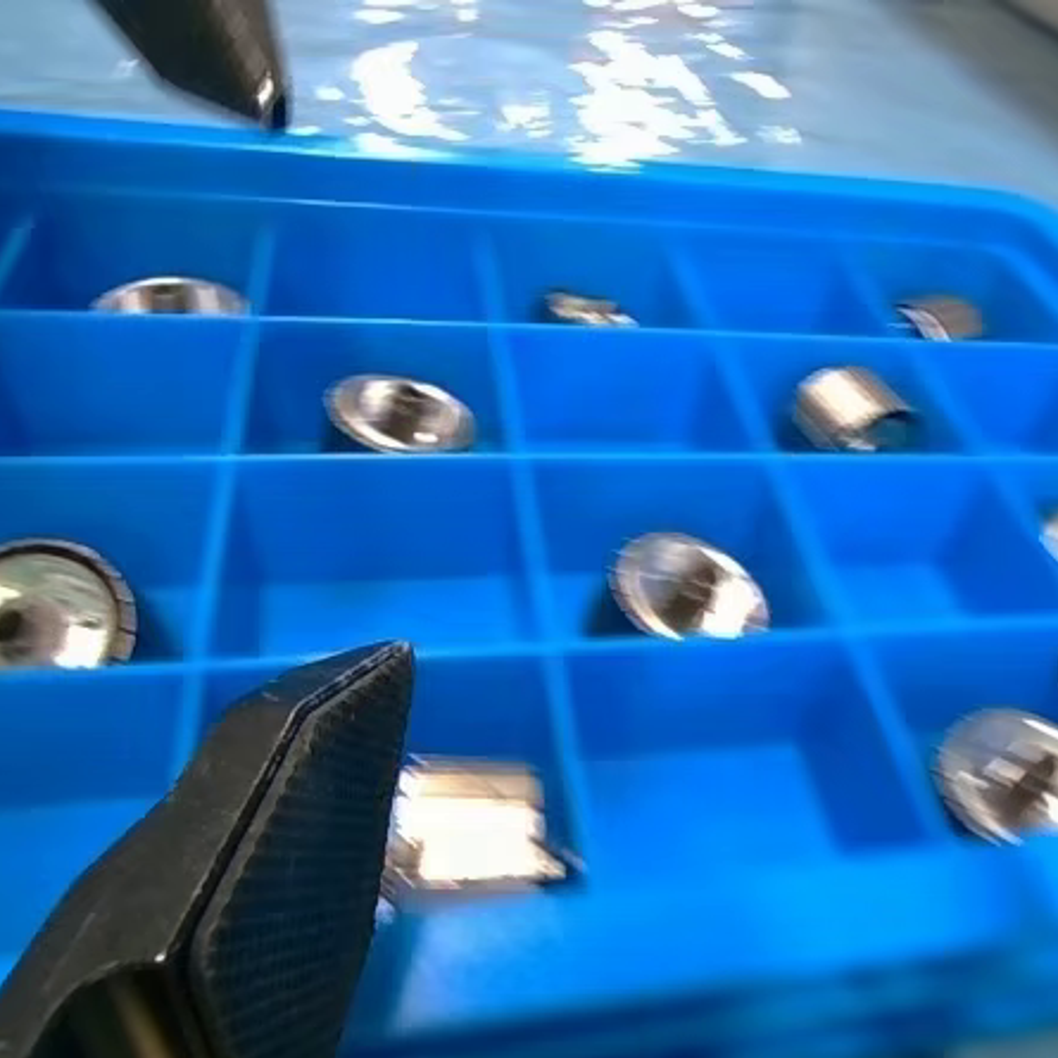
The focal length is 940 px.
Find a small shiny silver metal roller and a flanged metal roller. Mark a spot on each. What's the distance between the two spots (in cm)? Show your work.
Small shiny silver metal roller: pixel (847, 410), depth ≈ 22.7 cm
Flanged metal roller: pixel (29, 605), depth ≈ 15.8 cm
Gap across the image ≈ 16.1 cm
Depth gap = 22.7 − 15.8 = 6.9 cm
Total distance = √(gap across the image² + depth gap²) = √(16.1² + 6.9²) = 17.5 cm
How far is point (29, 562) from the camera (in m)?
0.161
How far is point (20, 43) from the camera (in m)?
0.388
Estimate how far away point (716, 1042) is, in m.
0.122
